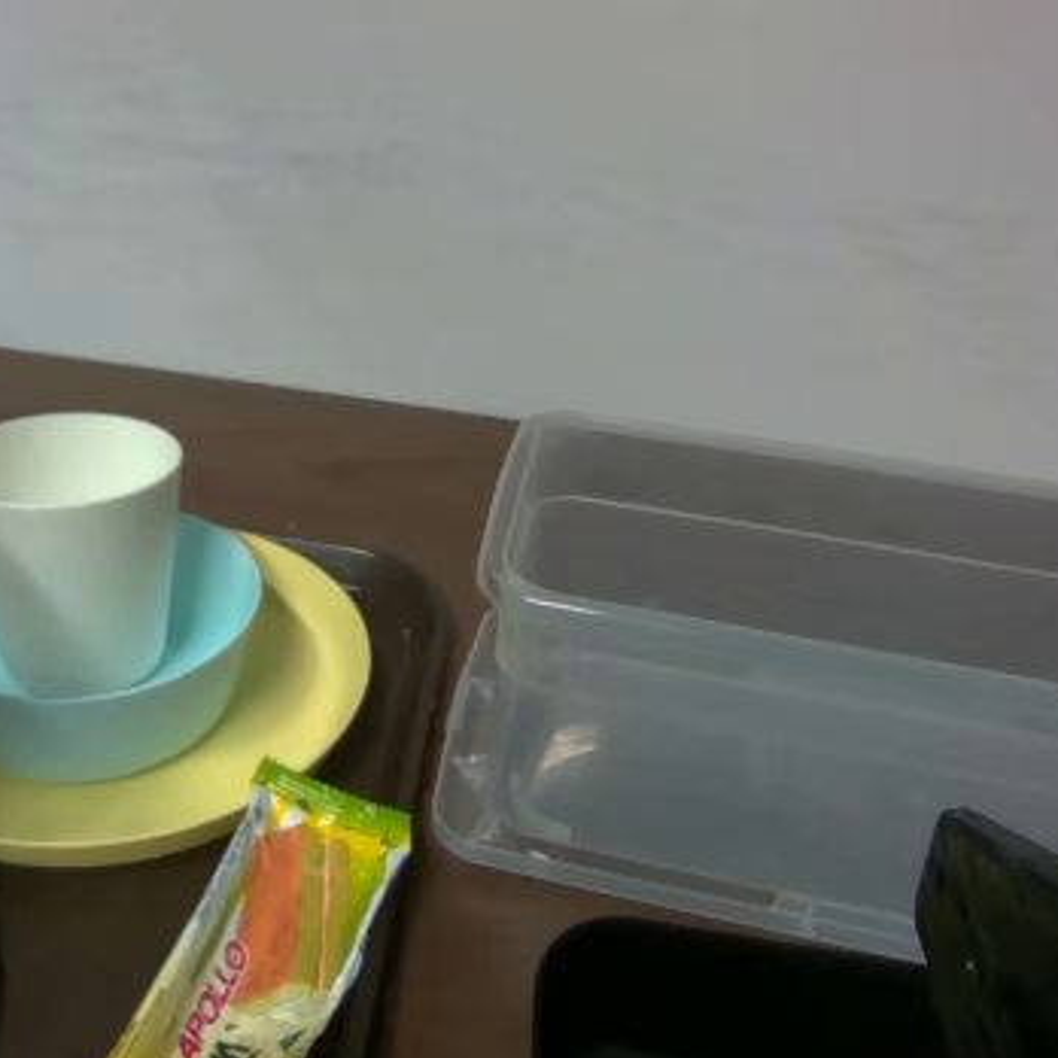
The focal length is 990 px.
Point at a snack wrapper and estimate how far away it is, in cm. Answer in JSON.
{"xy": [256, 974], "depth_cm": 25.1}
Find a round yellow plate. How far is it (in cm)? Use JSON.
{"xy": [7, 819], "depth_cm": 30.2}
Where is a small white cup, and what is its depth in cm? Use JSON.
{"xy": [101, 518], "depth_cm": 29.7}
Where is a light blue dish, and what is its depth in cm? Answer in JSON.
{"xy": [80, 740], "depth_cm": 29.7}
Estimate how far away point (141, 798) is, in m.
0.313
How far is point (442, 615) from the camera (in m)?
0.417
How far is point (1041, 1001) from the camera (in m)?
0.072
